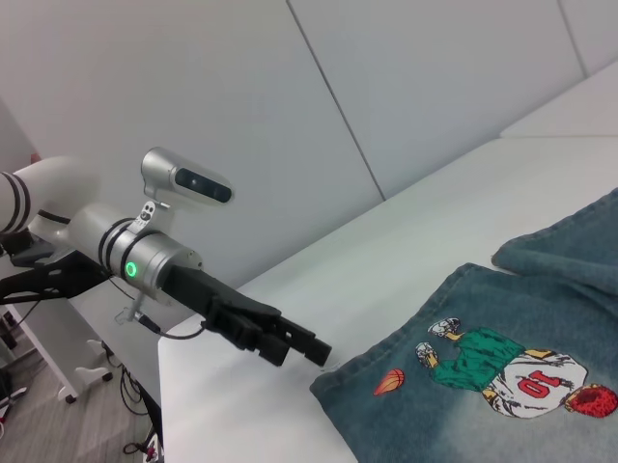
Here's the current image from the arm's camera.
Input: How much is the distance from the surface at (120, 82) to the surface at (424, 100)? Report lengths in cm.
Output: Close to 44.0 centimetres.
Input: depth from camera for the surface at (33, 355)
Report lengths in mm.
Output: That's 4314 millimetres.
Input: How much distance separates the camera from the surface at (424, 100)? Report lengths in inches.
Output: Roughly 35.2 inches from the viewpoint.
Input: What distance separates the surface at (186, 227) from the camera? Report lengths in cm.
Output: I'd estimate 85.5 centimetres.
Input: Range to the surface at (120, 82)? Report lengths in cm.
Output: It's about 77.8 centimetres away.
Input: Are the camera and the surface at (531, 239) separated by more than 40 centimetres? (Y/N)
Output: Y
